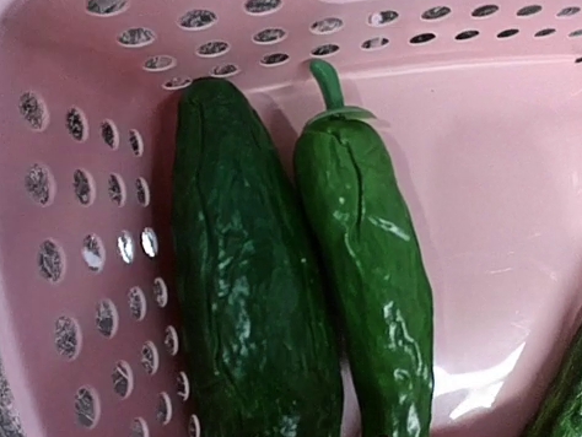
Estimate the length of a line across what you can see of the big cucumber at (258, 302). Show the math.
Physical size ≈ 3.6 cm
Edges: (181, 312), (324, 295)
Apparent size = √((324 - 181)² + (312 - 295)²) = 144 px
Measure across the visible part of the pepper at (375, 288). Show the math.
Physical size ≈ 2.5 cm
Edges: (333, 294), (427, 281)
Apparent size = √((427 - 333)² + (294 - 281)²) = 95 px
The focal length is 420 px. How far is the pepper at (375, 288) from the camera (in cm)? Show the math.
Depth = focal length × physical size / apparent size = 420 × 2.5 / 95 = 11.1 cm
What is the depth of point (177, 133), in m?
0.109
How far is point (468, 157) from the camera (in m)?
0.133
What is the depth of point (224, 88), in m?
0.109
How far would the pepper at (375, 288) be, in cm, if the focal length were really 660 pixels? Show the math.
Depth = focal length × physical size / apparent size = 660 × 2.5 / 95 = 17.4 cm
